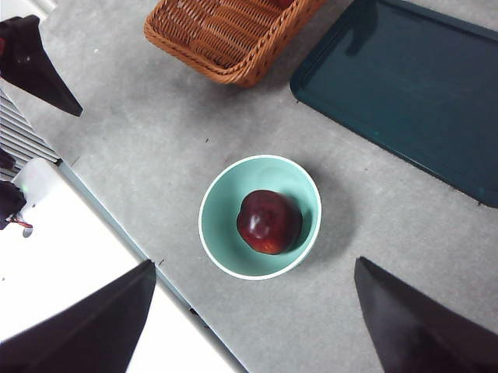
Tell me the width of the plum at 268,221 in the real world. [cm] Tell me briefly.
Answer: From the image, the width of the plum at 268,221 is estimated at 6.1cm.
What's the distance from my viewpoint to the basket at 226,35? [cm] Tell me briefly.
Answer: The camera sees the basket at 226,35 at a depth of 47.8cm.
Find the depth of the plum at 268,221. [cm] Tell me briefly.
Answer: The z-distance from the camera to the plum at 268,221 is 31.5cm.
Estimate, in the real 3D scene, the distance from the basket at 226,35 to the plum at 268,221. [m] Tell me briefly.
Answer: The direct distance between the basket at 226,35 and the plum at 268,221 works out to 0.292m.
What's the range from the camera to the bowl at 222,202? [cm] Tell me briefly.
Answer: Measured from the camera, the bowl at 222,202 is 35.8cm away.
